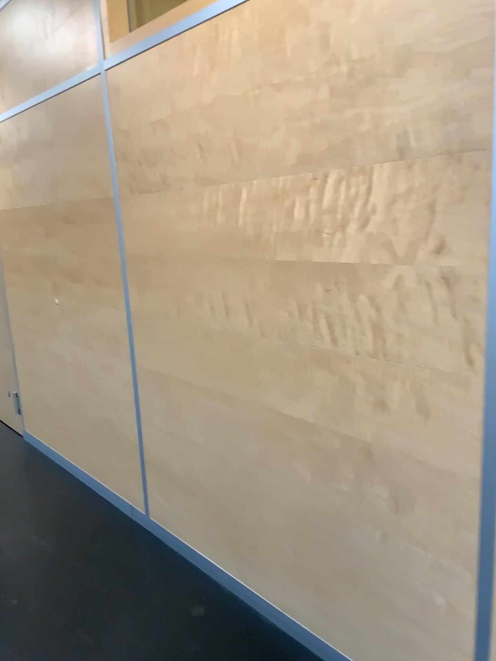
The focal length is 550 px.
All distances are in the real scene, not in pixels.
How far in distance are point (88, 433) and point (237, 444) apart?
53.1 inches

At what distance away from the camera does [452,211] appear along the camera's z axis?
4.00 ft

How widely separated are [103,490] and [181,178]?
1820 mm

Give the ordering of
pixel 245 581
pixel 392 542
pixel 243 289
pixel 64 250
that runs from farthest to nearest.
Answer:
pixel 64 250 → pixel 245 581 → pixel 243 289 → pixel 392 542

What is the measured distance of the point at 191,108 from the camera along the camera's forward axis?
1.85m

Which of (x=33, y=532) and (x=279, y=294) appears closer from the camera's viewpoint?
(x=279, y=294)

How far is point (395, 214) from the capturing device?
1.33 m

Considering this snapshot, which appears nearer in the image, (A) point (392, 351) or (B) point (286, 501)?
(A) point (392, 351)

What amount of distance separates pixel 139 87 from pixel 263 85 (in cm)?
70

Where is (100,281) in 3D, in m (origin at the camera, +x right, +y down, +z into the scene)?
(-0.69, -0.20, 2.60)

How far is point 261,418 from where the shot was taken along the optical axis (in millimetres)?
1855

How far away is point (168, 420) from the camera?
233 centimetres

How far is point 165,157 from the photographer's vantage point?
6.61 ft

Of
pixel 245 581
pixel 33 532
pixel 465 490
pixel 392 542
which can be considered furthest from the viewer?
pixel 33 532

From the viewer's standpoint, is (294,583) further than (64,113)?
No

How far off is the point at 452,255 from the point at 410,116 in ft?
1.09

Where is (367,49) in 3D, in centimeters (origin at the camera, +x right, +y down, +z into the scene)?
(29, -65, 130)

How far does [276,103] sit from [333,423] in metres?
0.93

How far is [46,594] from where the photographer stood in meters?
2.19

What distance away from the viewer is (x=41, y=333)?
3.35 m

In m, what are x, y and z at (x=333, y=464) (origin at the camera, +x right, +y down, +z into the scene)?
(0.26, 0.42, 1.63)

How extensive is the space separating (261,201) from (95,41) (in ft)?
3.92

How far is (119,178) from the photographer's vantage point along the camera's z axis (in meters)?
2.29
